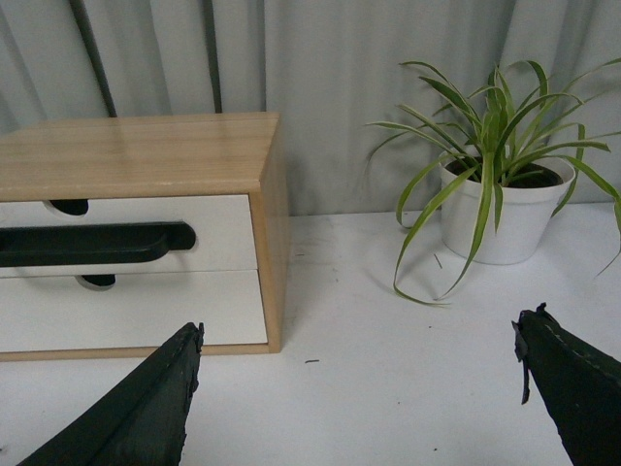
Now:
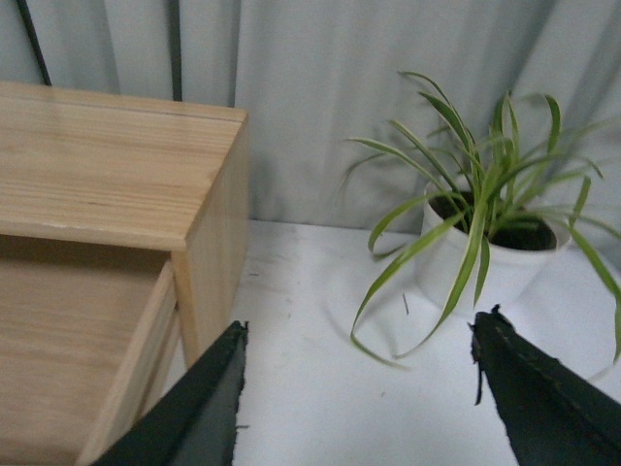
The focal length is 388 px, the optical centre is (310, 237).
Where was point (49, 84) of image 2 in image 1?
[116, 116]
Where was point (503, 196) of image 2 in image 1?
[507, 152]
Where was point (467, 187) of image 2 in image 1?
[476, 153]
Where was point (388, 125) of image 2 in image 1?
[398, 110]
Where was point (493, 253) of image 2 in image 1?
[505, 194]
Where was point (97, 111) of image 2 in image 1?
[161, 126]
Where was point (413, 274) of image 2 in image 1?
[441, 237]
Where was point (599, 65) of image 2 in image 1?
[570, 30]
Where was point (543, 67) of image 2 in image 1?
[522, 38]
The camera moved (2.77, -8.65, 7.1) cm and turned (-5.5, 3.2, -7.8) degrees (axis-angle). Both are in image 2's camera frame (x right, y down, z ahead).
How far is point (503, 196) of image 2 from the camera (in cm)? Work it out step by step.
Same point in image 1: (507, 152)
Lens distortion: small
Corrected for the turn = (507, 152) rotated by (5.5, -3.2, 7.8) degrees = (497, 141)
Parallax in y = 141 - 196 = -55 px
Pixels from centre = 141 - 237 = -96 px
Depth = (focal length × move down - pixels from centre × move ahead) / parallax = (388 × (-8.65) - (-96) × 7.1) / (-55) = (-3356.2 - (-681.6)) / (-55) = -2674.6 / (-55) = 48.6 cm
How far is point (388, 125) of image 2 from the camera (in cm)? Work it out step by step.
Same point in image 1: (398, 110)
Lens distortion: small
Corrected for the turn = (398, 110) rotated by (5.5, -3.2, 7.8) degrees = (397, 81)
Parallax in y = 81 - 125 = -44 px
Pixels from centre = 81 - 237 = -156 px
Depth = (focal length × move down - pixels from centre × move ahead) / parallax = (388 × (-8.65) - (-156) × 7.1) / (-44) = (-3356.2 - (-1107.6)) / (-44) = -2248.6 / (-44) = 51.1 cm
